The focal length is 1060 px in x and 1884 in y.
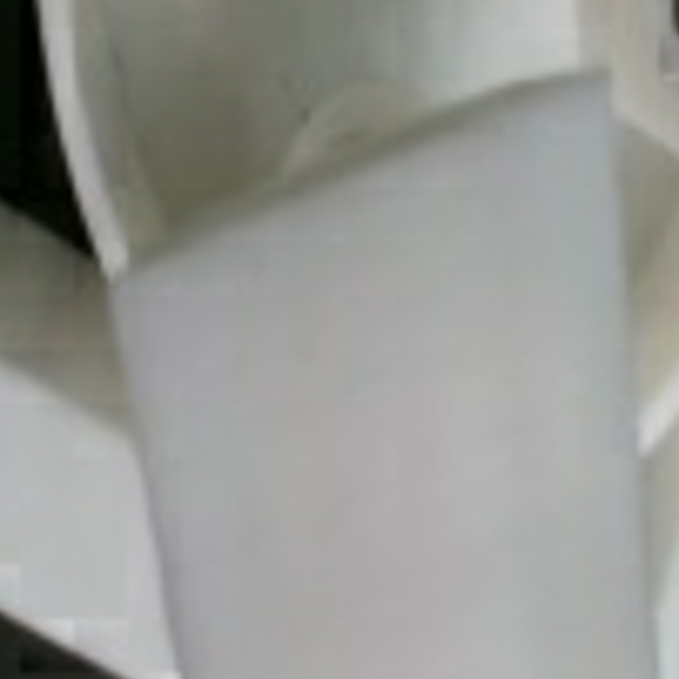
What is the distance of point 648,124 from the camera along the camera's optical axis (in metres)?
0.12

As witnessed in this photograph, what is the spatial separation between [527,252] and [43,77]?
110 millimetres

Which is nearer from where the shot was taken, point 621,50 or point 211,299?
point 211,299

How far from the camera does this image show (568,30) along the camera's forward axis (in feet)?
0.50

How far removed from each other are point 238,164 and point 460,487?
0.287ft

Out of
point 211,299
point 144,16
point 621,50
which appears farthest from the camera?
point 144,16

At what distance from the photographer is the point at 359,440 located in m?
0.07

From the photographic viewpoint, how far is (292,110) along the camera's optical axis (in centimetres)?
15.5

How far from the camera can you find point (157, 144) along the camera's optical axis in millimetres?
154

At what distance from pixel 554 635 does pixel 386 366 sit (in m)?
0.02

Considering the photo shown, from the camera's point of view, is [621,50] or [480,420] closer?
[480,420]

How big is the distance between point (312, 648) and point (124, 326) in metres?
0.02

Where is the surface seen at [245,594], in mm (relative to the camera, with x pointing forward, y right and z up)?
(76, -7, -10)

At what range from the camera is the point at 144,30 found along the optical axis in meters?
0.15

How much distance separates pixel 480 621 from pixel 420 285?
15 mm

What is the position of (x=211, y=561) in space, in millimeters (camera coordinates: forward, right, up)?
(75, -9, -9)

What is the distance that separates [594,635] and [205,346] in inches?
1.21

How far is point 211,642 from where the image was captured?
0.250ft

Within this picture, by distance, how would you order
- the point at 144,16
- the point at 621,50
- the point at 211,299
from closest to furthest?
the point at 211,299, the point at 621,50, the point at 144,16

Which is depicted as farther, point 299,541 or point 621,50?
point 621,50

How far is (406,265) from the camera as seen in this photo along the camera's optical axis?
7.1 cm

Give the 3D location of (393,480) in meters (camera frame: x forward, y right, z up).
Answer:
(0.074, 0.004, -0.006)

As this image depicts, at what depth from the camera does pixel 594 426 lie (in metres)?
0.07
